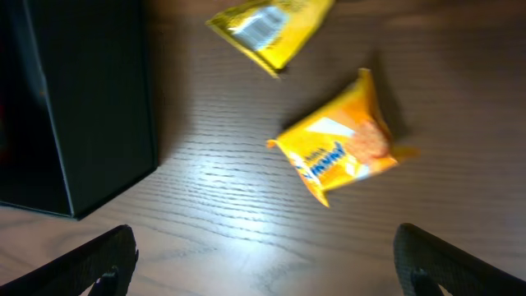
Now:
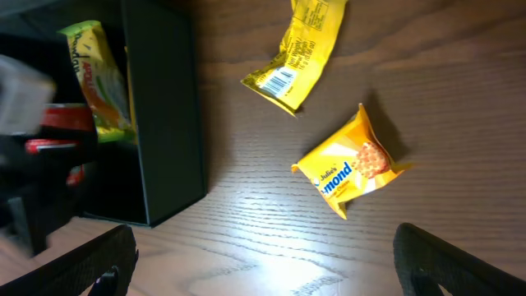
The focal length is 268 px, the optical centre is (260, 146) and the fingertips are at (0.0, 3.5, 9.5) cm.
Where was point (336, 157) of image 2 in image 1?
[326, 135]
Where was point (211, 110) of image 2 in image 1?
[164, 60]
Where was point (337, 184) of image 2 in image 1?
[324, 168]
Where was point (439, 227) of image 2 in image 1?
[425, 217]
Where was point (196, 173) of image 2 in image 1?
[142, 143]
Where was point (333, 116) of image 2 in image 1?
[324, 81]
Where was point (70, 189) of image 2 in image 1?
out of view
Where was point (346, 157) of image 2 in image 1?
[338, 136]
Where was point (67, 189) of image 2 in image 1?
out of view
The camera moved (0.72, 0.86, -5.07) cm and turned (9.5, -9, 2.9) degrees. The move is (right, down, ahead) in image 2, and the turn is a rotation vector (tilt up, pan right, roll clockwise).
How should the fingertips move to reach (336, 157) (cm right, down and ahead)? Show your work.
Match in image 1: (326, 135)
Lens distortion: small
With the camera's turn undone = (326, 135) rotated by (-9.5, 9, -2.9) degrees = (374, 176)
Disparity in x = 374 - 336 = 38 px
Pixels from centre = 374 - 260 = 114 px
Depth = (focal length · move right - pixels from centre · move ahead) / disparity = (268 · 0.72 - 114 · (-5.07)) / 38 = (192.96 - (-577.98)) / 38 = 770.94 / 38 = 20.3 cm
Right of the camera = (x - centre x) · depth / focal length = (336 - 260) · 20.3 / 268 = 5.8 cm
Down from the camera = (y - centre y) · depth / focal length = (157 - 146) · 20.3 / 268 = 0.8 cm
Offset = (right, down, depth) - fingertips = (5.8, 0.8, 20.3) - (0.0, 3.5, 9.5) = (5.8, -2.7, 10.8) cm
Between the fingers? no
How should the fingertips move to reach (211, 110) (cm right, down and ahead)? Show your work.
Match in image 1: (164, 60)
Lens distortion: small
With the camera's turn undone = (164, 60) rotated by (-9.5, 9, -2.9) degrees = (209, 113)
Disparity in y = 113 - 110 = 3 px, too small to triangulate
Depth by eye ≈ 26.3 cm
Right of the camera = (x - centre x) · depth / focal length = (211 - 260) · 26.3 / 268 = -4.8 cm
Down from the camera = (y - centre y) · depth / focal length = (110 - 146) · 26.3 / 268 = -3.5 cm
Offset = (right, down, depth) - fingertips = (-4.8, -3.5, 26.3) - (0.0, 3.5, 9.5) = (-4.8, -7.0, 16.8) cm
Between the fingers? no
